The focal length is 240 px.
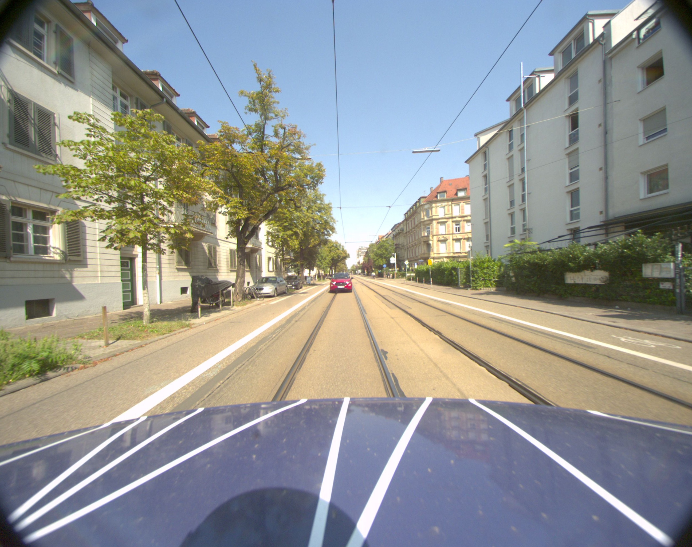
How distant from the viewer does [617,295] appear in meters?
8.93

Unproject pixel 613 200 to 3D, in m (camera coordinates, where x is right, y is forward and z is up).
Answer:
(15.79, 14.42, 4.46)

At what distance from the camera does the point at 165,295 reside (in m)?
13.4

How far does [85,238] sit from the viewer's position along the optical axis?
30.2 ft

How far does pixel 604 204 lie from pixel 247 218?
21.3 m

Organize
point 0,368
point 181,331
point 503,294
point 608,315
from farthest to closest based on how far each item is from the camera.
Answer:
point 503,294 > point 608,315 > point 181,331 > point 0,368

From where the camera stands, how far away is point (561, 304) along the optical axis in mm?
11157

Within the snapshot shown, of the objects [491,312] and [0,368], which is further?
[491,312]

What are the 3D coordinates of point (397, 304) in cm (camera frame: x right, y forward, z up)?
(260, 1250, -147)

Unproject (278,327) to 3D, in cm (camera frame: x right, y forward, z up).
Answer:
(-216, 763, -161)

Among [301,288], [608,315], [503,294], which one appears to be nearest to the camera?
[608,315]

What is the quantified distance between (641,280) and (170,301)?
20.8 metres

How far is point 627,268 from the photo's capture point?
850 cm

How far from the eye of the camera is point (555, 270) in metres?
11.4

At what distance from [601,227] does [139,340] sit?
2235cm

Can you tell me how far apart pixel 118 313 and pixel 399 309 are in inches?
479

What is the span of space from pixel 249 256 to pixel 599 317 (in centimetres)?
2521

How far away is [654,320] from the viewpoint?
7657mm

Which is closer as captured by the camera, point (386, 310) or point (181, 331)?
point (181, 331)

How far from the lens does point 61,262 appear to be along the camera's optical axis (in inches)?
331

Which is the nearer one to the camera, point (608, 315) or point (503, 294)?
point (608, 315)

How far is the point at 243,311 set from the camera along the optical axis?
11351mm

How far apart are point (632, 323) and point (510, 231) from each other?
18.7 metres
